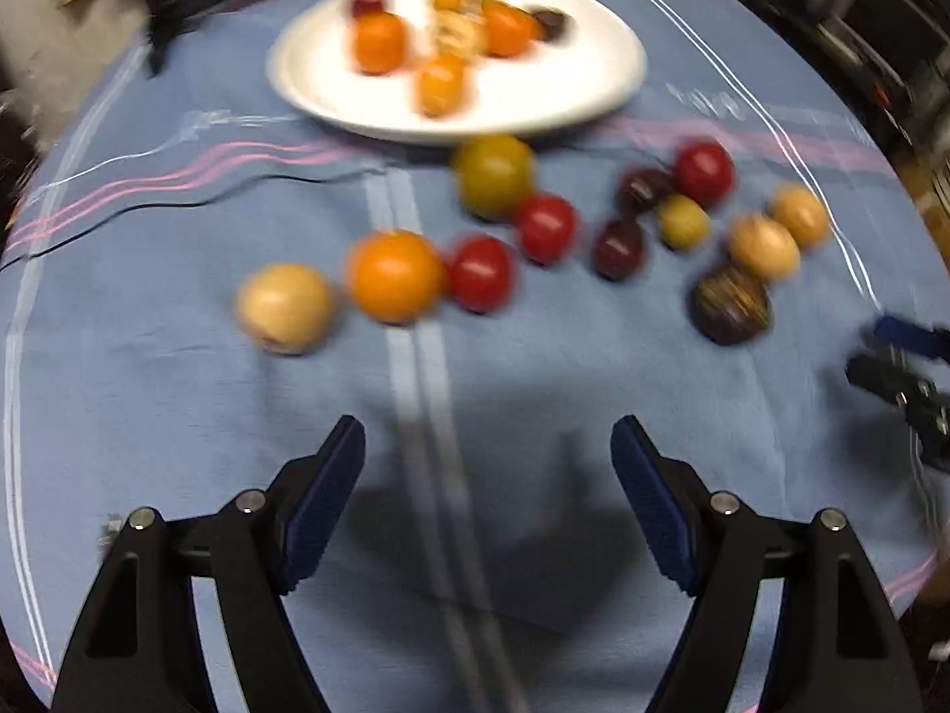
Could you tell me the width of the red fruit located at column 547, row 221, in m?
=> 0.030 m
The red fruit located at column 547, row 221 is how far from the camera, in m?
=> 0.176 m
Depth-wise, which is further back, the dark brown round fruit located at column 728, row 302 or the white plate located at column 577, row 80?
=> The white plate
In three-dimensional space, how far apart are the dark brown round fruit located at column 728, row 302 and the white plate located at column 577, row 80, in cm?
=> 18.0 cm
